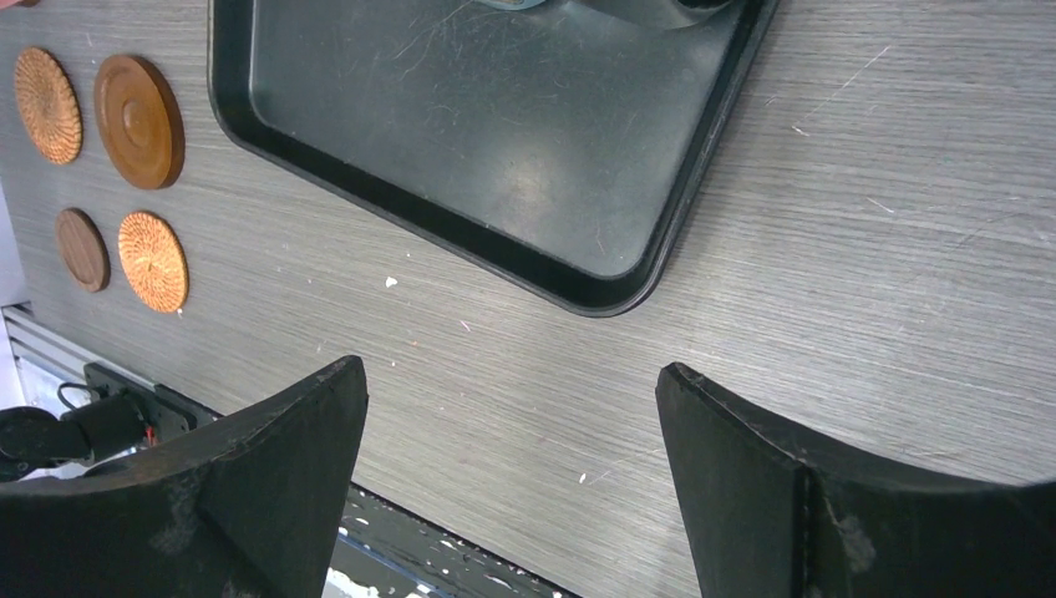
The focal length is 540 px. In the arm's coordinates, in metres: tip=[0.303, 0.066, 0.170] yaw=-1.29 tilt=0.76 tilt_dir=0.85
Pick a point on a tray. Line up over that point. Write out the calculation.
Tray: at (514, 127)
Going straight down, the gripper lands at: (641, 280)
Error right in the picture ≈ -0.081 m
Error up in the picture ≈ 0.075 m
Picture right, in the arm's axes = (cos(yaw), sin(yaw)) = (cos(-1.29), sin(-1.29)) = (0.277, -0.961)
Picture up, in the arm's axes = (-sin(yaw), cos(yaw)) = (0.961, 0.277)
Move = error right × picture right + error up × picture up = -0.081 × (0.277, -0.961) + 0.075 × (0.961, 0.277) = (0.050, 0.099) m
Goal = tip + move = (0.303, 0.066) + (0.050, 0.099) = (0.353, 0.165) m
Distance to move = √(0.050² + 0.099²) = 0.111 m
Lined up before moving (within 0.02 m)? 0.111 ≥ 0.02, so no
